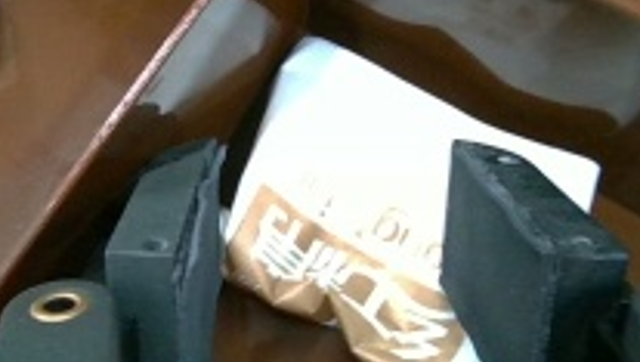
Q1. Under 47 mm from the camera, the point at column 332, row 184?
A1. No

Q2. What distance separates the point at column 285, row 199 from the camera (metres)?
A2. About 0.110 m

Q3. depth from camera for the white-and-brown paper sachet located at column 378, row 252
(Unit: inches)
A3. About 4.3 in

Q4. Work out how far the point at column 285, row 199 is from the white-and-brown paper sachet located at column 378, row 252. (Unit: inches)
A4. About 0.7 in

